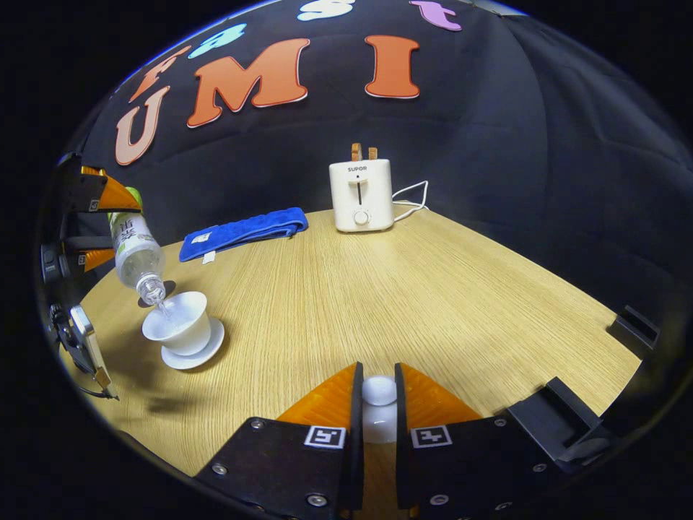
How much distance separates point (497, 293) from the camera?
22.9 centimetres

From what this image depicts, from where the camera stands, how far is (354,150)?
0.51 meters

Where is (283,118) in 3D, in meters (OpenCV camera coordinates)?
(-0.195, -0.457, 0.521)

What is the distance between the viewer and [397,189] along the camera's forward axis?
71.9cm

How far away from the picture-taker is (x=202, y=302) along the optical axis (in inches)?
7.44

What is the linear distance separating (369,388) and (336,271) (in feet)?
0.76

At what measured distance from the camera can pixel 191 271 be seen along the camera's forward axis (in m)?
0.41

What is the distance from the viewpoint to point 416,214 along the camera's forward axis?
0.60 m

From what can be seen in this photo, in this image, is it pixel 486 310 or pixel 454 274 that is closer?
pixel 486 310

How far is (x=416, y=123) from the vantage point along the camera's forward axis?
589 millimetres

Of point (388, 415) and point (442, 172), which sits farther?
point (442, 172)

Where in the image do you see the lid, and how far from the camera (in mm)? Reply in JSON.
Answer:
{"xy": [379, 407], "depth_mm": 98}

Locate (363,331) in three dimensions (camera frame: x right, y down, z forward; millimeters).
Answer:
(15, 76, 205)

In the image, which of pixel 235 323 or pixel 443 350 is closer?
pixel 443 350

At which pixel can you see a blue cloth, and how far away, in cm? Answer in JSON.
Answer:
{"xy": [244, 231], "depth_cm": 52.0}

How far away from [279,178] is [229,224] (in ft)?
0.69

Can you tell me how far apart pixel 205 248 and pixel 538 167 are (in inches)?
38.71

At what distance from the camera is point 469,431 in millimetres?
54

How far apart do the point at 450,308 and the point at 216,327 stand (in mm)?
246
